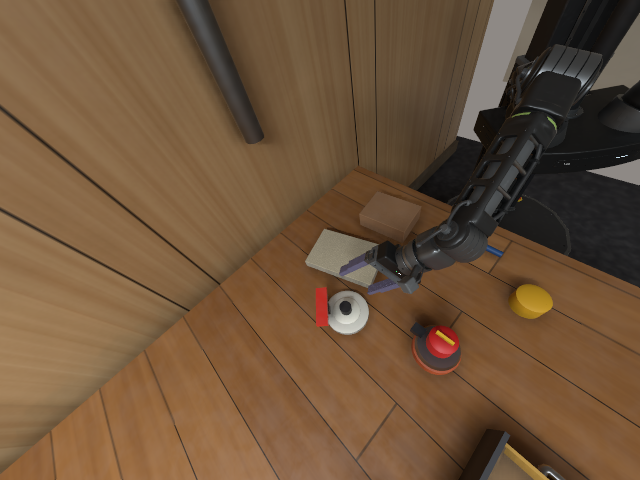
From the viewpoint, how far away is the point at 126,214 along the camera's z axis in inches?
23.79

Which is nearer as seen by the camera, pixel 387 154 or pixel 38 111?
pixel 38 111

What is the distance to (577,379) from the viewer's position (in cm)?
50.5

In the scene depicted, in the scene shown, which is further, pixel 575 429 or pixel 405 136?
pixel 405 136

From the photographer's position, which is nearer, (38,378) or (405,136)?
(38,378)

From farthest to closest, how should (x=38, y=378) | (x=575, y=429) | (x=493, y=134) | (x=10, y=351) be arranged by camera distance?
(x=493, y=134), (x=38, y=378), (x=10, y=351), (x=575, y=429)

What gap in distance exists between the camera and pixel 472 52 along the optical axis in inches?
56.24

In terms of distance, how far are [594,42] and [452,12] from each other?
62.9 cm

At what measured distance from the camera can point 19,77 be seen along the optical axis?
39.8 centimetres

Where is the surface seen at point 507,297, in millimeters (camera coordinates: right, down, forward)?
(484, 148, 622)

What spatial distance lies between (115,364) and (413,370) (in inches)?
36.83

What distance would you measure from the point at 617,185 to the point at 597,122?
130.8 cm

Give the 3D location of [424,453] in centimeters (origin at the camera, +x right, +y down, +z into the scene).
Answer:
(21.1, 43.1, 48.7)

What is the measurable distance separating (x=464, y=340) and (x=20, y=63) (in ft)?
3.317

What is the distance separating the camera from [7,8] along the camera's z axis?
1.184ft

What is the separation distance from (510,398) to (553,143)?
721mm

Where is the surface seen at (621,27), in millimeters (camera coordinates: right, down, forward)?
(765, -539, 612)

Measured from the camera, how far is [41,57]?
403 millimetres

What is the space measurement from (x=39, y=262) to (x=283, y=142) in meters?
0.690

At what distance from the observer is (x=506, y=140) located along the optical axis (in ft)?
1.352

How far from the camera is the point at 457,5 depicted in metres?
1.106

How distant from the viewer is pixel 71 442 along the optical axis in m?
0.630

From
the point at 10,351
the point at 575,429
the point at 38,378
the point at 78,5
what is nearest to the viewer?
the point at 78,5
